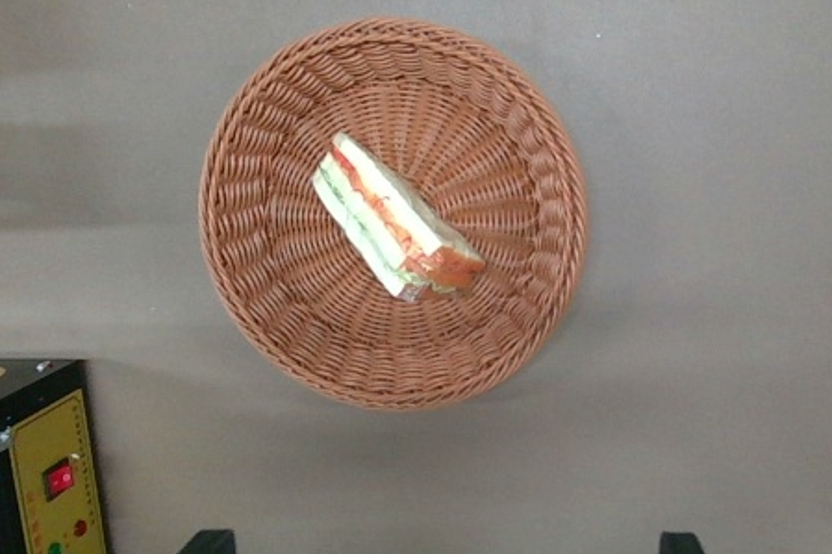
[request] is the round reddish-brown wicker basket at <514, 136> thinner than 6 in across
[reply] No.
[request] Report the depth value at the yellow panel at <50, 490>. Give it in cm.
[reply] 57.1
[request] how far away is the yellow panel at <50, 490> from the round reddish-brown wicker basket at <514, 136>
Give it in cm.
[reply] 46.4
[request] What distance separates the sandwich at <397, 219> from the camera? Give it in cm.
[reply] 48.9
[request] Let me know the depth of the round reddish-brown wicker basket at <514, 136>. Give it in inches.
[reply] 22.1
